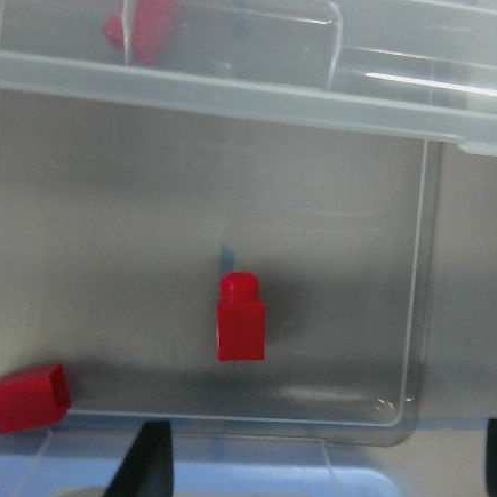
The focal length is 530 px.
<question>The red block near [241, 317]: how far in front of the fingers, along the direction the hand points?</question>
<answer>It's 18.4 centimetres.</answer>
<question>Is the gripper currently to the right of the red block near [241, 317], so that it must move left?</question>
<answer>yep</answer>
